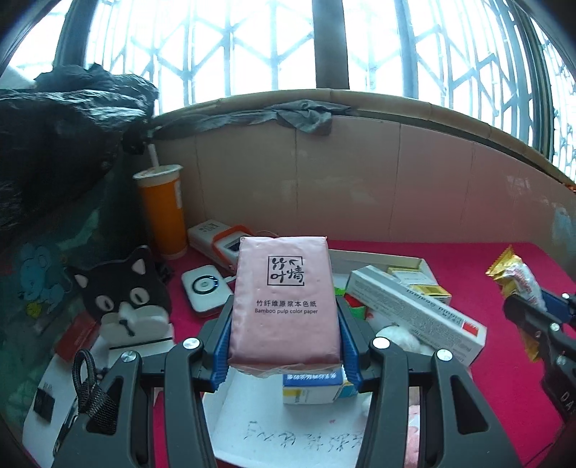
range to the point at [324, 86] - 16 inches.
camera depth of the point at [421, 236] - 17 inches.
measured depth of the point at [284, 385] - 6 inches.
the point at [265, 100] distance from lens - 13 inches.
the point at [225, 260] camera distance - 13 inches.
depth to the point at [316, 309] - 3 inches.
